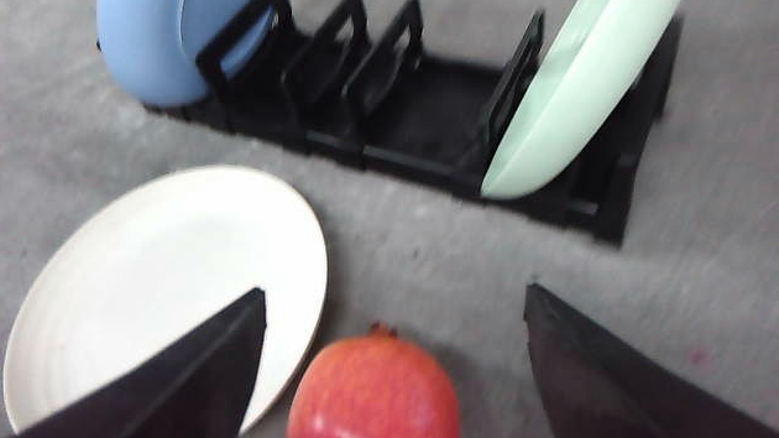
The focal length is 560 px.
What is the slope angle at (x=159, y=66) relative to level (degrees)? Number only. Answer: 71
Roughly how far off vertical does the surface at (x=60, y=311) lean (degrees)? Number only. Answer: 58
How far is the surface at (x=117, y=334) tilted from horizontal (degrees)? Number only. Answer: 0
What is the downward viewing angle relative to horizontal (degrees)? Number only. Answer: 54
